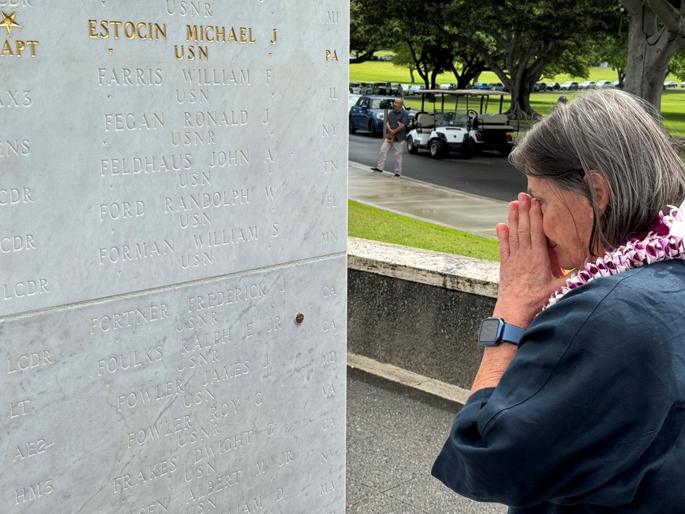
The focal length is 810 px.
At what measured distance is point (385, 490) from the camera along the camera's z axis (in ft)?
13.9

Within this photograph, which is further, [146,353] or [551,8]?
[551,8]

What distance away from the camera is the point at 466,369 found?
5281 millimetres

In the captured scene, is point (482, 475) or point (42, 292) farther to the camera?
point (42, 292)

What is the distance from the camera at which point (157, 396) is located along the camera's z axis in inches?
123

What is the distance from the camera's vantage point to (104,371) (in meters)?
2.94

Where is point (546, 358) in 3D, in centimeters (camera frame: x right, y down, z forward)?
(40, 20, 161)

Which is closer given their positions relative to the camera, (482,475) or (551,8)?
(482,475)

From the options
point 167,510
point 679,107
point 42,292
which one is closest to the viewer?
point 42,292

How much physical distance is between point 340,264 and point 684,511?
2258 mm

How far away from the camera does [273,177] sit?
331 cm

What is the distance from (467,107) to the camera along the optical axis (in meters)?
27.8

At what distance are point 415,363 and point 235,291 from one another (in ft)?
8.22

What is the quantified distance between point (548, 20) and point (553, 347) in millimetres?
28431

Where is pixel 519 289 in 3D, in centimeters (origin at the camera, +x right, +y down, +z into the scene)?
(44, 8, 202)

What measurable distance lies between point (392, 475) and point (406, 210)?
38.1 ft

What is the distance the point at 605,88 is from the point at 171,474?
2.21 m

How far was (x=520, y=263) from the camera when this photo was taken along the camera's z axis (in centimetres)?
204

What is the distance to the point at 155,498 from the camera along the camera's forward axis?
319 centimetres

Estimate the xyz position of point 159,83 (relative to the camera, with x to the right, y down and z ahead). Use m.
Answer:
(-0.66, -0.62, 2.93)

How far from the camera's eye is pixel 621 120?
178 cm

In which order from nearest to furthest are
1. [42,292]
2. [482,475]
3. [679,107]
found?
1. [482,475]
2. [42,292]
3. [679,107]

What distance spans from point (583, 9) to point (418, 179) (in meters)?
10.9
